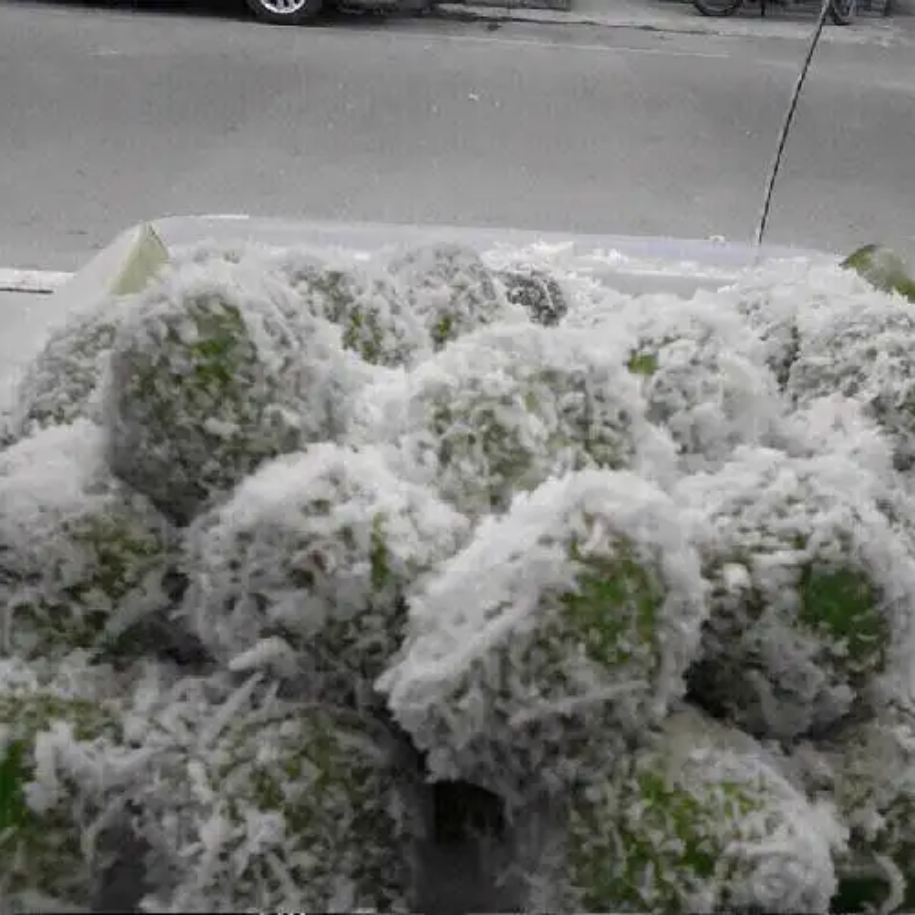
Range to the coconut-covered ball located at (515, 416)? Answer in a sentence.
It's roughly 23.8 cm from the lens.
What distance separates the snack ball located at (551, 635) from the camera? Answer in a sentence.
The depth is 21.1 cm.
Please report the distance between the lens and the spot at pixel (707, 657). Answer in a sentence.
I'd estimate 23.2 cm.
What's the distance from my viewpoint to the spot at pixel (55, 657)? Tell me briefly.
Approximately 23.5 cm.
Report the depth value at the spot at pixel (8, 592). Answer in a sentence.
I'd say 23.8 cm.
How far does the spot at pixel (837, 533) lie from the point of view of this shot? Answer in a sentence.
I'd say 22.8 cm.
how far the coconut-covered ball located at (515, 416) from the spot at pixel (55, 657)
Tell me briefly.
About 6.5 cm apart.
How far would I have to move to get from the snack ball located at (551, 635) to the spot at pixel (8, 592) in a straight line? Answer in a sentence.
That's roughly 7.3 cm.
